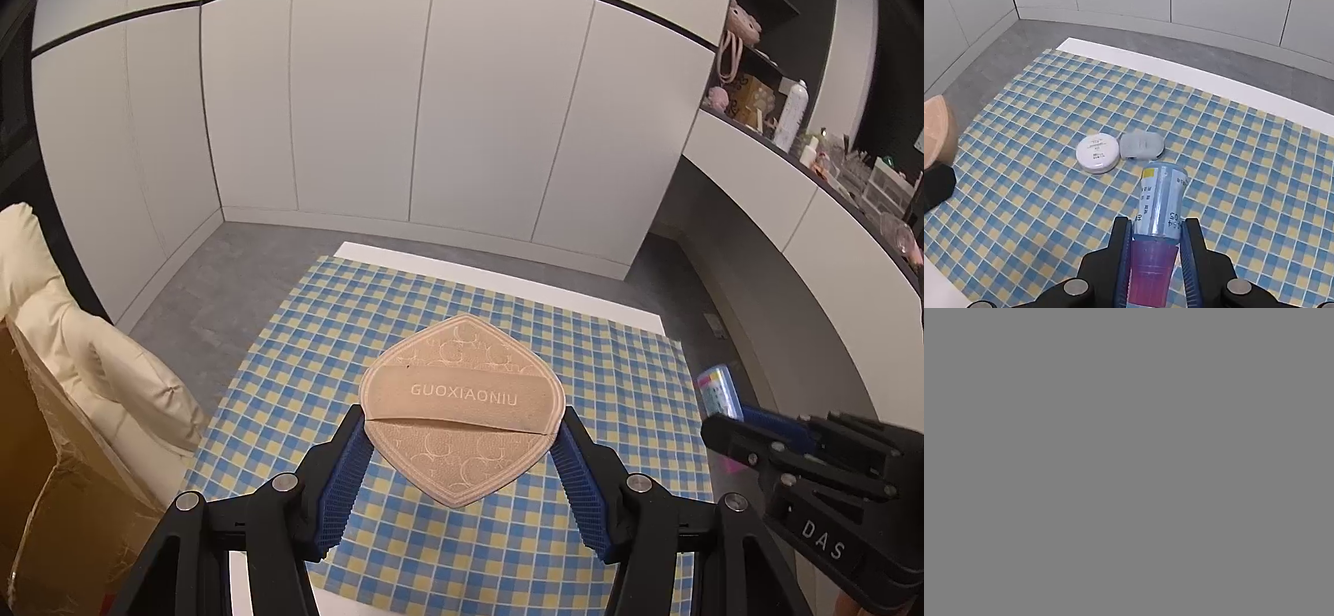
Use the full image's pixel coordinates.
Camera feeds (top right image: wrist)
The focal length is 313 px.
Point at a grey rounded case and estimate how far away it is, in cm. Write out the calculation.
Location: (1143, 144)
Endpoints: (1119, 143), (1164, 146)
Size in the image = sqrt((1164 - 1119)**2 + (146 - 143)**2) = 45 px
Physical size ~ 5.9 cm
Distance from the camera = focal length * physical size / size in the image = 313 * 5.9 / 45 = 41.0 cm
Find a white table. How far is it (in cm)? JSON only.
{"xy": [1252, 96], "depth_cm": 46.4}
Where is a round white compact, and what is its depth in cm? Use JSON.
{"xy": [1098, 155], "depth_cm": 38.9}
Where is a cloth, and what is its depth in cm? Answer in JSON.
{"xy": [1277, 182], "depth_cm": 37.1}
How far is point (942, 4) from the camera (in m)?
1.043
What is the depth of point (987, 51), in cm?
138.0
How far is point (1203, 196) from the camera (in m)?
0.367
